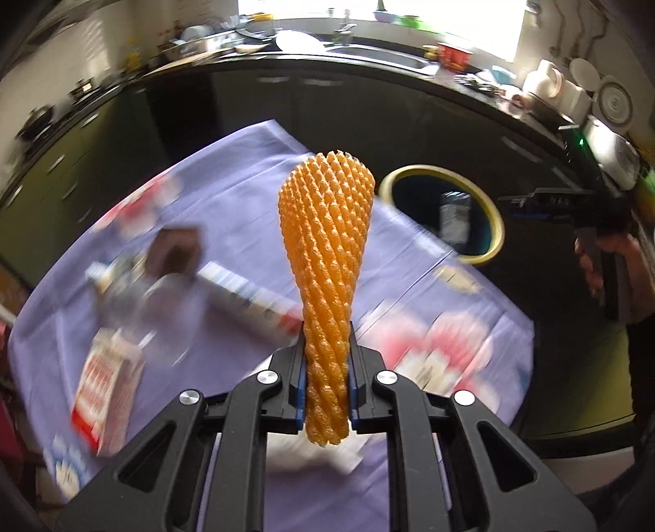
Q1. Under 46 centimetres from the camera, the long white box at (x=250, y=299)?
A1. yes

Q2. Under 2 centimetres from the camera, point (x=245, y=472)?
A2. no

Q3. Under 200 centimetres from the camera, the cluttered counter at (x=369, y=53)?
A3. yes

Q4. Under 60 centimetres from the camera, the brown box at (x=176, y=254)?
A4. yes

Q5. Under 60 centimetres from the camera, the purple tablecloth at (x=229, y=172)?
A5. yes

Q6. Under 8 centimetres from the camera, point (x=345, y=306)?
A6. no

